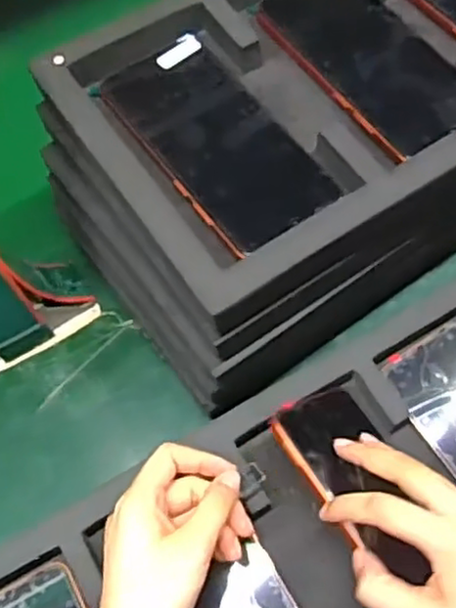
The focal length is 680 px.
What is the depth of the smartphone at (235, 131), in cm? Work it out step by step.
Edge pixels: (140, 61), (295, 226)
True size parallel to the image plane ≈ 14.2 cm
Apparent size = √((295 - 140)² + (226 - 61)²) = 226 px
Distance = focal length · true size / apparent size = 680 · 14.2 / 226 = 42.7 cm
